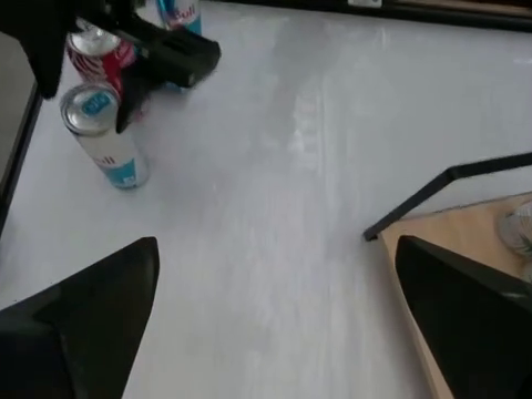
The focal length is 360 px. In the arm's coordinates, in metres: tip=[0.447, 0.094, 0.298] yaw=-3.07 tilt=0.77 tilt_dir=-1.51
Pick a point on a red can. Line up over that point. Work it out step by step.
Red can: pixel (100, 53)
Spot straight below the gripper: (250, 329)
Gap right in the picture ~ -0.148 m
Gap up in the picture ~ 0.235 m
Picture right, in the arm's axes = (cos(yaw), sin(yaw)) = (cos(-3.07), sin(-3.07)) = (-0.997, -0.072)
Picture up, in the arm's axes = (-sin(yaw), cos(yaw)) = (0.072, -0.997)
Move = gap right * picture right + gap up * picture up = -0.148 * (-0.997, -0.072) + 0.235 * (0.072, -0.997) = (0.164, -0.224) m
New position = tip + move = (0.447, 0.094) + (0.164, -0.224) = (0.611, -0.130) m
Distance to move = sqrt(0.164**2 + (-0.224)**2) = 0.278 m
Lined up to begin with (within 0.02 m)? 0.278 >= 0.02, so no
